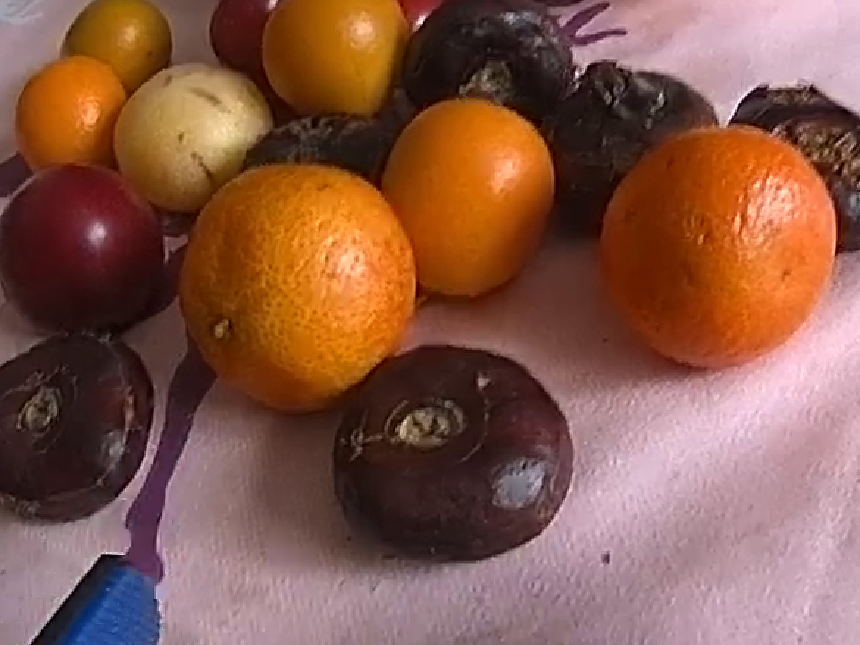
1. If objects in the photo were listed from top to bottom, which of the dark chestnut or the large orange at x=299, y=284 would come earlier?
the large orange
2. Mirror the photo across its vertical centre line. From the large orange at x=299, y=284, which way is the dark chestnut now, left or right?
left
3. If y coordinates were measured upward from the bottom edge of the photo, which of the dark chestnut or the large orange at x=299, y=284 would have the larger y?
the large orange
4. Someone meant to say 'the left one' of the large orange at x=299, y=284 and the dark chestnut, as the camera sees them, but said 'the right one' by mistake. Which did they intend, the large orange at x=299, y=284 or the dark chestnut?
the large orange
